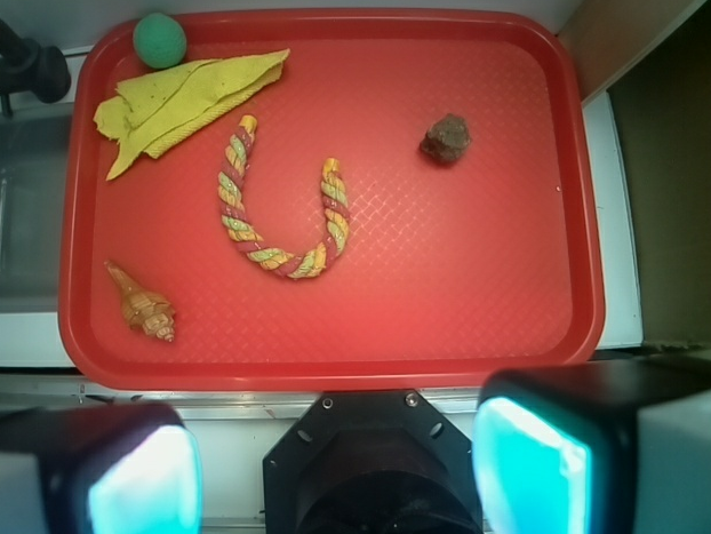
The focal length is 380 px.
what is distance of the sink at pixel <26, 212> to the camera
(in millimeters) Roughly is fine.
289
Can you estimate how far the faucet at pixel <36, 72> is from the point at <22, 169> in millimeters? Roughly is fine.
82
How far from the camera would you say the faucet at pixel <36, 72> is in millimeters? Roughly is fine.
268
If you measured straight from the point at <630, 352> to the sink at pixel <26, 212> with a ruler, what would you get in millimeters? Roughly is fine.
514
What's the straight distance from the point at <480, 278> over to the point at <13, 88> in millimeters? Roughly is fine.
406
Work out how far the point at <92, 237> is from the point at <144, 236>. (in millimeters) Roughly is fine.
43
